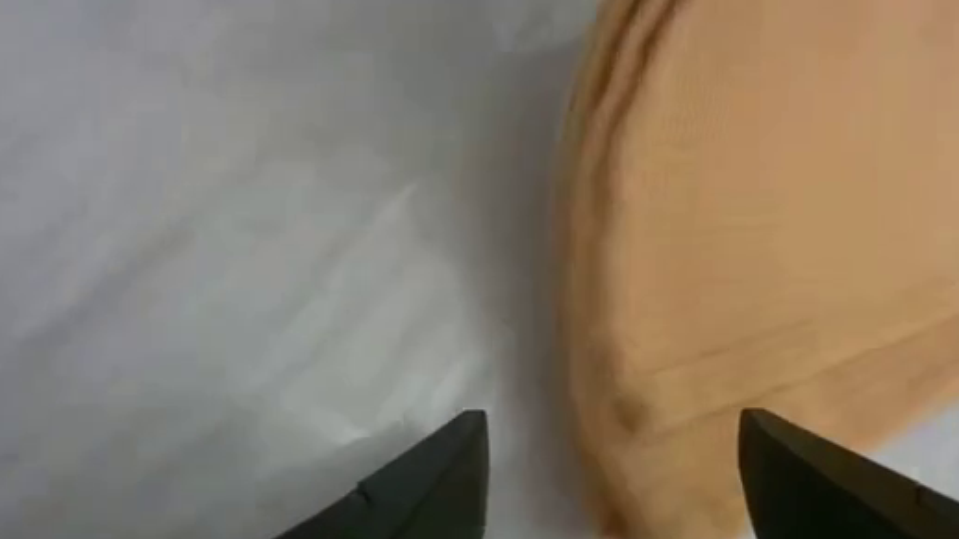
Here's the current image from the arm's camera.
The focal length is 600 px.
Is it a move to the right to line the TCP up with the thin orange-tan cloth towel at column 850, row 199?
yes

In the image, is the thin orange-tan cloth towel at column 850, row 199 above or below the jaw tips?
above

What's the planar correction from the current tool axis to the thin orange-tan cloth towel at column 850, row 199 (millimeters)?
106 to the right, 21 up

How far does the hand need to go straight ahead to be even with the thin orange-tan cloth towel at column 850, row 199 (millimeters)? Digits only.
143

